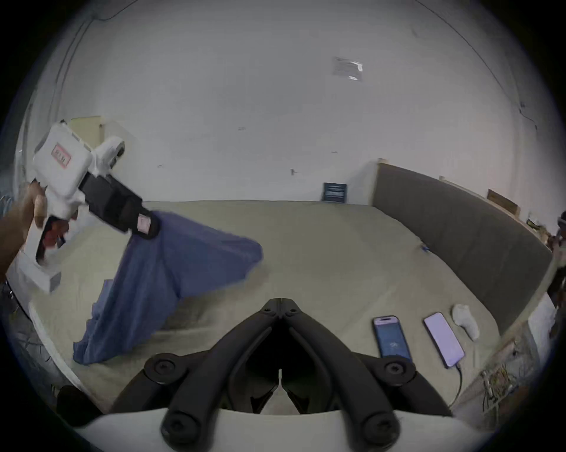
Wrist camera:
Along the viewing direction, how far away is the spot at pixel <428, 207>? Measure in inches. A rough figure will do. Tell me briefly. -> The estimated depth of the spot at pixel <428, 207> from the camera is 22 inches.
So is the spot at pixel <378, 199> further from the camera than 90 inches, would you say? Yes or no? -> no
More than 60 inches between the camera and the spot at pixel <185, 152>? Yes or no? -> no
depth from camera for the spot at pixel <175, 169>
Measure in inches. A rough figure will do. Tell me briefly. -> Measured from the camera, the spot at pixel <175, 169> is 40 inches away.
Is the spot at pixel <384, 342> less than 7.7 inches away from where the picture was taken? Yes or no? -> no
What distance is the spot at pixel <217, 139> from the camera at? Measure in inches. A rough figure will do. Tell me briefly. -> The spot at pixel <217, 139> is at a depth of 38 inches.
